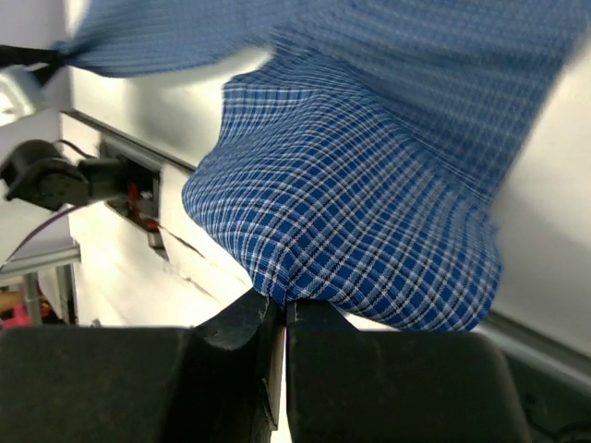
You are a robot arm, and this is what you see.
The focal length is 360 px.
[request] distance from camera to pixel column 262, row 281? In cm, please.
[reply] 10.8 cm
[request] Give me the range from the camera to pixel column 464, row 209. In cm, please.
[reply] 19.5 cm
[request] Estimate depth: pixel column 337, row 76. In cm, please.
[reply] 24.9 cm
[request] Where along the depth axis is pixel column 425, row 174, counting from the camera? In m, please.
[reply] 0.196 m
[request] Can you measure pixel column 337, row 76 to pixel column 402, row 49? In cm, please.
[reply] 4.7 cm
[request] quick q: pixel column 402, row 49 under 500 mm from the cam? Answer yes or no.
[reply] yes
